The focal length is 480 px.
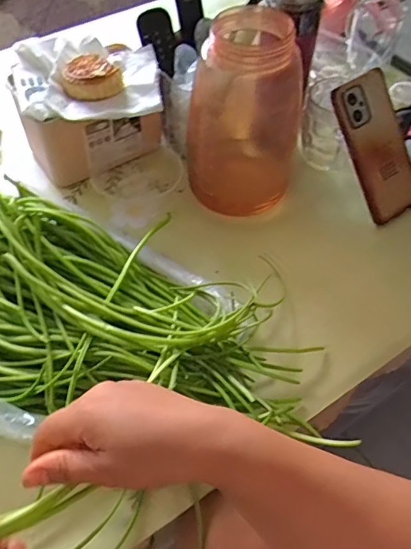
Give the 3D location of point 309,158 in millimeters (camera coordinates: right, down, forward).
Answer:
(135, -150, 641)

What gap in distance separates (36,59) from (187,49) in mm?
177

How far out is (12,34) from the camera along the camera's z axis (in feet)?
3.84

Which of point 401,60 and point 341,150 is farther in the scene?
point 401,60

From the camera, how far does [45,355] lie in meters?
0.42

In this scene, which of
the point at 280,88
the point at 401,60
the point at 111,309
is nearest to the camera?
the point at 111,309

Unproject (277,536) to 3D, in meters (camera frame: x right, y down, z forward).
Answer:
(0.050, 0.179, 0.320)

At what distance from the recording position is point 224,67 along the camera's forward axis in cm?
47.9

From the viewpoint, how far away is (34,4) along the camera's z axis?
1.24m

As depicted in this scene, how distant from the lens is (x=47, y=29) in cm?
127.8

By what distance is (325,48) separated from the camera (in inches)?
31.49

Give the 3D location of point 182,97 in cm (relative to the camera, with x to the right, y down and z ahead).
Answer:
(-2.8, -20.9, 58.2)

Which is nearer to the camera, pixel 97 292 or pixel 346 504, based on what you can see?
pixel 346 504

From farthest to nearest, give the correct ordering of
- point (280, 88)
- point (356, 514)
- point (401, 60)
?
point (401, 60) → point (280, 88) → point (356, 514)

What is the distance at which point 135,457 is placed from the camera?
28.8 cm

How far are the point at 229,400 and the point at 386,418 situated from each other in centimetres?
148.6

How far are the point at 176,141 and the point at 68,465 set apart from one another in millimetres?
454

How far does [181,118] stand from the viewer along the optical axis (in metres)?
0.60

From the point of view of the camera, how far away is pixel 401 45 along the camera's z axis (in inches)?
31.02

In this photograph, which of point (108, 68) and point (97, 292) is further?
point (108, 68)

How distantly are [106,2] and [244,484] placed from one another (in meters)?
1.37

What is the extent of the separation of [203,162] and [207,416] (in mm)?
313

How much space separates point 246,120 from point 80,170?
0.23 metres
